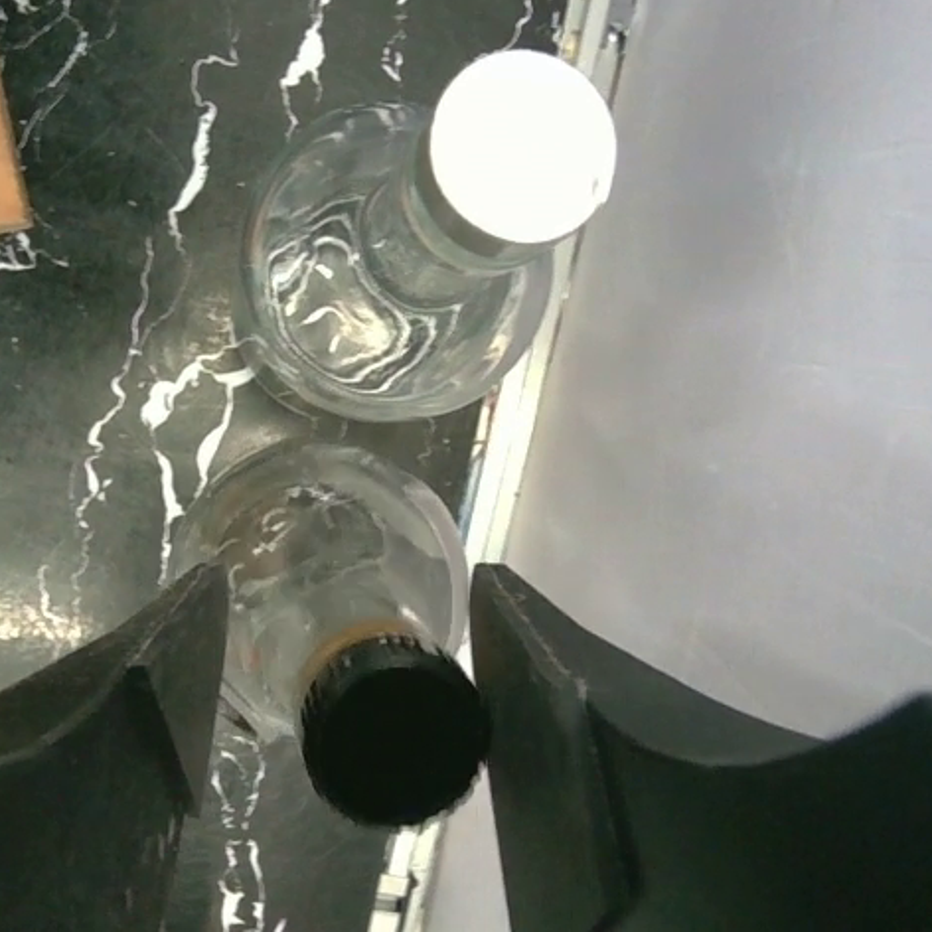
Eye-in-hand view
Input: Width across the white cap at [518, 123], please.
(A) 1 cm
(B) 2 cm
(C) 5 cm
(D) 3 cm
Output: (D) 3 cm
